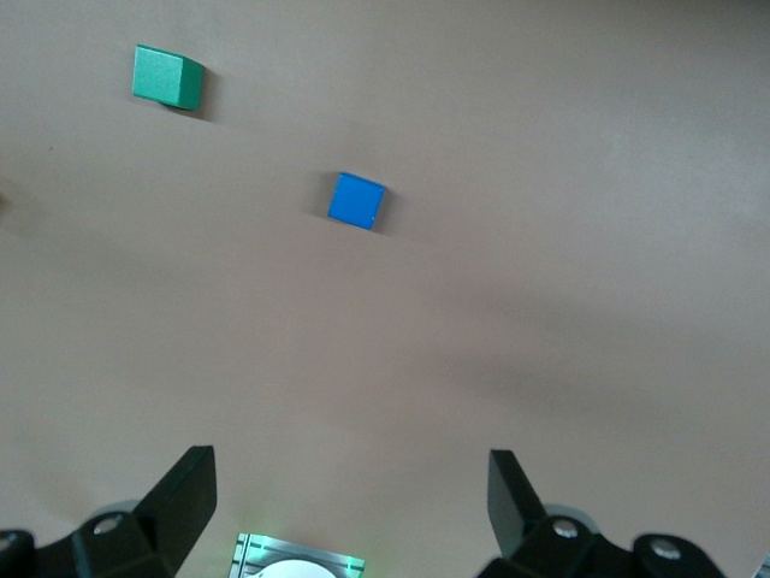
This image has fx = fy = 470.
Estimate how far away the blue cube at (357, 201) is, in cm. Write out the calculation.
Actual span ≈ 4.9 cm
Edge pixels: (334, 194), (378, 208)
Span in the image = √((378 − 334)² + (208 − 194)²) = 46 px
Distance = focal length × actual span / span in the image = 470 × 4.9 / 46 = 50.1 cm
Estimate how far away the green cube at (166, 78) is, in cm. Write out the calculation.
Actual span ≈ 4.8 cm
Edge pixels: (160, 101), (173, 54)
Span in the image = √((173 − 160)² + (101 − 54)²) = 49 px
Distance = focal length × actual span / span in the image = 470 × 4.8 / 49 = 46.0 cm
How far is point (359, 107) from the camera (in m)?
0.524
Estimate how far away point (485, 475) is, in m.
0.663
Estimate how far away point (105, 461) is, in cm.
66.1
